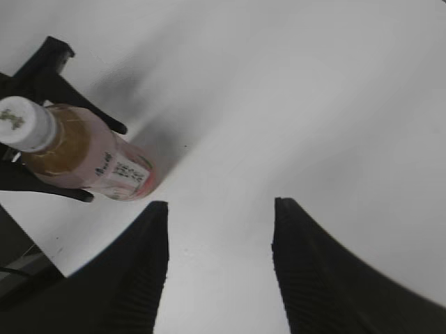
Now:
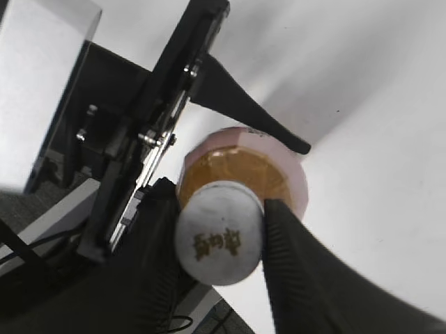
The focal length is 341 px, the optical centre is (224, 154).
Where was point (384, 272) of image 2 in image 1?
[227, 266]
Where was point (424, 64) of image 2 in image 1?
[237, 108]
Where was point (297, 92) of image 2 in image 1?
[156, 131]
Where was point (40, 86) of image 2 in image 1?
out of view
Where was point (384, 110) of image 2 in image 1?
[215, 140]
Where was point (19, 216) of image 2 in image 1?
out of view
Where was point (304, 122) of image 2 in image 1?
[162, 151]
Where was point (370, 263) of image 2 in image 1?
[216, 260]
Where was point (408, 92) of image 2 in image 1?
[229, 127]
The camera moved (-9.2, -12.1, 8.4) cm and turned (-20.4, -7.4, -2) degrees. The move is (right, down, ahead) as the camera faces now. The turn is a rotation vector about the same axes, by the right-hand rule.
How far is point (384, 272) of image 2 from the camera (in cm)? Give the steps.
In image 1: (227, 266)
Lens distortion: small
Corrected for the turn = (227, 266) rotated by (20.4, 7.4, 2) degrees = (269, 142)
Shift in y = 142 - 272 = -130 px
Pixels from centre = 142 - 154 = -12 px
Depth = (focal length · move down - pixels from centre · move ahead) / shift = (341 · (-12.1) - (-12) · 8.4) / (-130) = (-4126.1 - (-100.8)) / (-130) = -4025.3 / (-130) = 31.0 cm
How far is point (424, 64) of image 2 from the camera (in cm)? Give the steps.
In image 1: (237, 108)
Lens distortion: small
Corrected for the turn = (237, 108) rotated by (20.4, 7.4, 2) degrees = (291, -28)
Shift in x = 291 - 424 = -133 px
Pixels from centre = 291 - 224 = 67 px
Depth = (focal length · move right - pixels from centre · move ahead) / shift = (341 · (-9.2) - 67 · 8.4) / (-133) = (-3137.2 - 562.8) / (-133) = -3700 / (-133) = 27.8 cm
